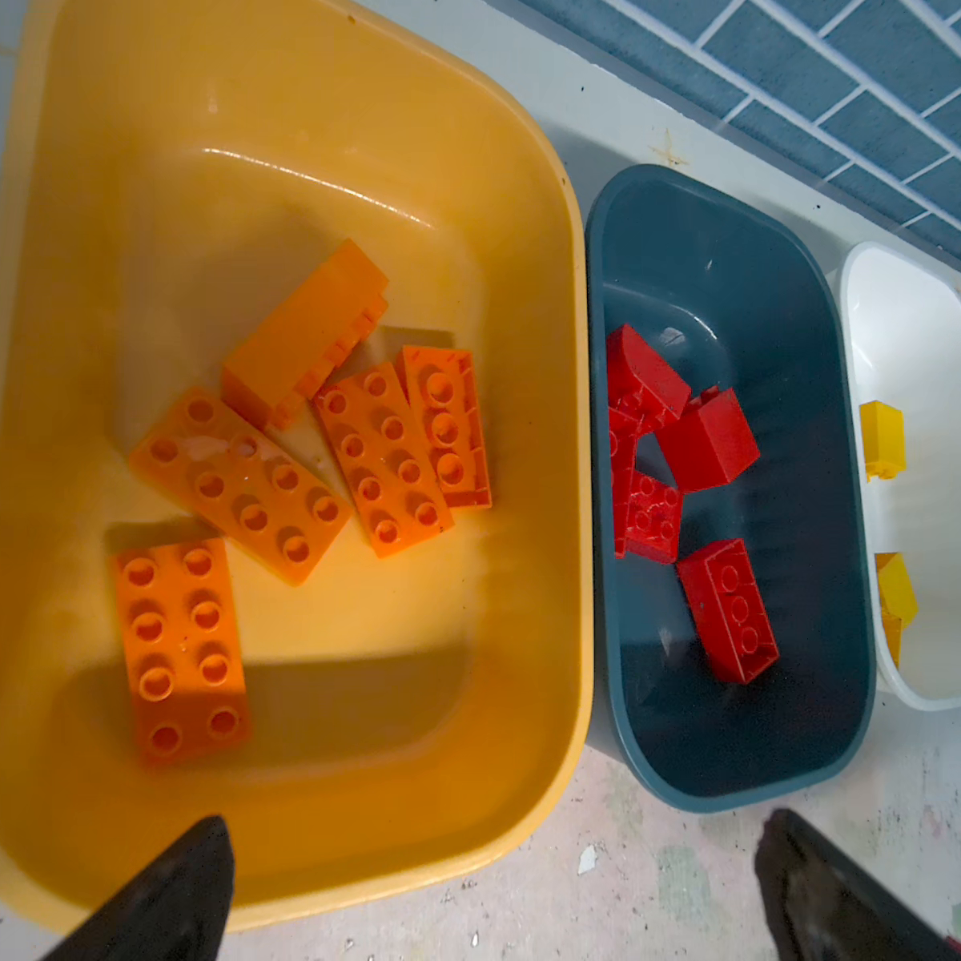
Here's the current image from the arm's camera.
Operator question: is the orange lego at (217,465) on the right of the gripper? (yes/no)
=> No
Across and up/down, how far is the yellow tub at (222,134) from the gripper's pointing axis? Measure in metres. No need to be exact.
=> Left 0.10 m, then up 0.12 m
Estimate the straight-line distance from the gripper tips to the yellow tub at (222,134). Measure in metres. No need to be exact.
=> 0.23 m
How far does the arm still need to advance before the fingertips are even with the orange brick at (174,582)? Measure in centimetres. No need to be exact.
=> 9 cm
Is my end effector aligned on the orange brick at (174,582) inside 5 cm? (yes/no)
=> No
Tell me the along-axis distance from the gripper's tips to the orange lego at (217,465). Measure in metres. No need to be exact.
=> 0.10 m
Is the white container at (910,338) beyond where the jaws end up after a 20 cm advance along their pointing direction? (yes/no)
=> Yes
